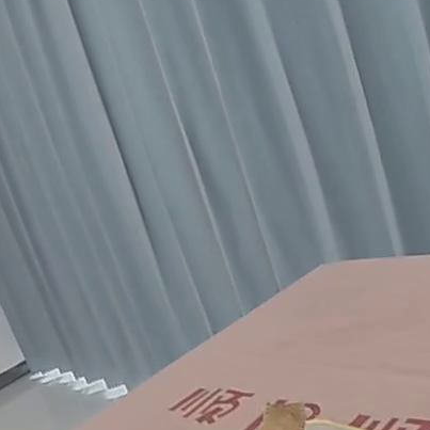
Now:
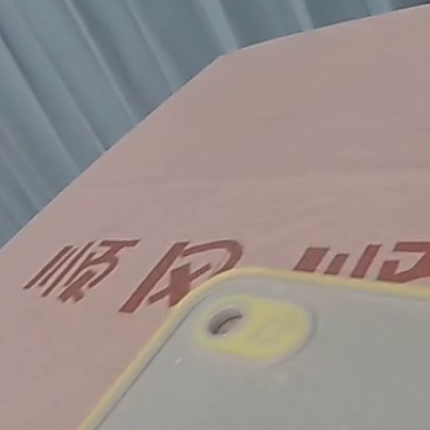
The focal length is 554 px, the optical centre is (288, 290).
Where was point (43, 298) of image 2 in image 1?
[184, 418]
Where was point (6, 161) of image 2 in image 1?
[112, 297]
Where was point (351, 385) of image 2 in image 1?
out of view
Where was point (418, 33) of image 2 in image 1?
out of view
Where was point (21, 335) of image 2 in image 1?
out of view
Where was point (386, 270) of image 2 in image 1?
out of view
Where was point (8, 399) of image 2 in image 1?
out of view
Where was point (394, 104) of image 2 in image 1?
out of view
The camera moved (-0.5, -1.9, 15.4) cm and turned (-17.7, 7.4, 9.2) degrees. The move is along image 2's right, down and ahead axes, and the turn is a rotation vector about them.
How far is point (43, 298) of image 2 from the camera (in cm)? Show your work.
Same point in image 1: (184, 418)
Lens distortion: too large to triangulate
Estimated depth ≈ 26.6 cm
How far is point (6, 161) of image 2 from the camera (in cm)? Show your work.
Same point in image 1: (112, 297)
Lens distortion: too large to triangulate
Estimated depth ≈ 185.2 cm
